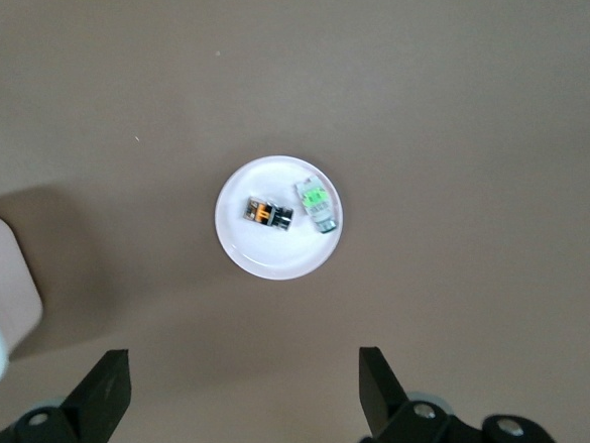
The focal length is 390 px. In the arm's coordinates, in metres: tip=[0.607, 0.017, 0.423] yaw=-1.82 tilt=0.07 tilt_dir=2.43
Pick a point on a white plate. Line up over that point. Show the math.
White plate: pixel (270, 252)
Going straight down, the gripper lands at: (267, 205)
Offset right in the image ≈ 0.002 m
Offset up in the image ≈ -0.076 m
Image right, in the arm's axes = (cos(yaw), sin(yaw)) = (cos(-1.82), sin(-1.82)) = (-0.247, -0.969)
Image up, in the arm's axes = (-sin(yaw), cos(yaw)) = (0.969, -0.247)
Move = offset right × image right + offset up × image up = 0.002 × (-0.247, -0.969) + (-0.076) × (0.969, -0.247) = (-0.074, 0.017) m
Target = tip + move = (0.607, 0.017) + (-0.074, 0.017) = (0.533, 0.034) m
Length of the move = √((-0.074)² + 0.017²) = 0.076 m
Lined up to begin with (within 0.02 m)? 0.076 ≥ 0.02, so no
